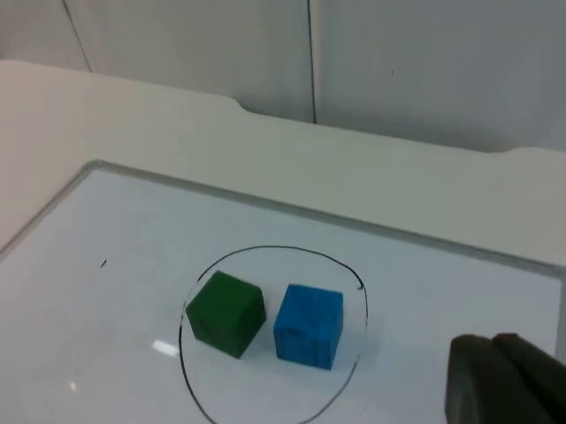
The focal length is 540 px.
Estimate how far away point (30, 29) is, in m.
0.879
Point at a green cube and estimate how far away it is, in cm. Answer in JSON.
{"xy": [225, 313], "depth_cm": 46.2}
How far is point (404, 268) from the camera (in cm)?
54.8
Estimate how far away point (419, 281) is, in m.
0.534
